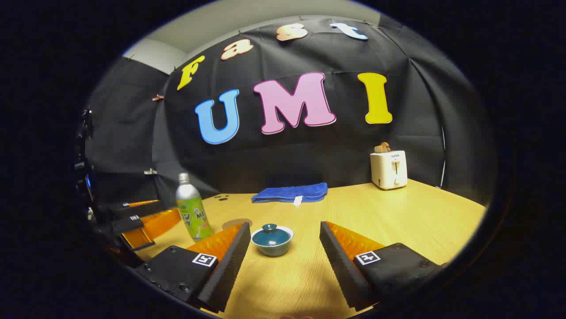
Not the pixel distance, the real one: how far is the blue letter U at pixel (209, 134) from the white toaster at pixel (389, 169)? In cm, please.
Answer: 96.2
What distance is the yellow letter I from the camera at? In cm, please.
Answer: 55.7
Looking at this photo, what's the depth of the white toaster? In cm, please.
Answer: 45.7
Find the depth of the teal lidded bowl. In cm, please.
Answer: 20.8
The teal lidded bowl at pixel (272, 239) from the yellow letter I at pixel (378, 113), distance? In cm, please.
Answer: 74.8
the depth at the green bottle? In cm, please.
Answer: 24.6
